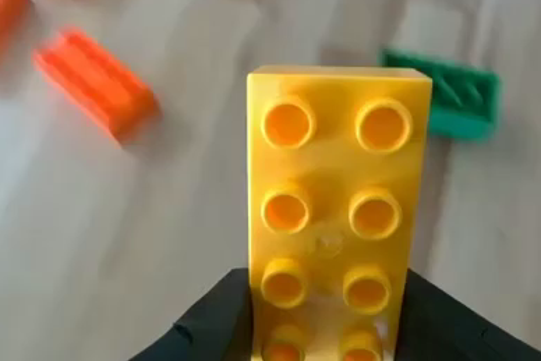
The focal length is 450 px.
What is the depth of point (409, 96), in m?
0.077
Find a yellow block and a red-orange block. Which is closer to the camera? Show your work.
Yellow block: pixel (336, 117), depth ≈ 7.9 cm
Red-orange block: pixel (95, 78), depth ≈ 23.8 cm
Comparison: 7.9 < 23.8
Closer: yellow block
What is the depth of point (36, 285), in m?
0.224
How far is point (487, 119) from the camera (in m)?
0.230
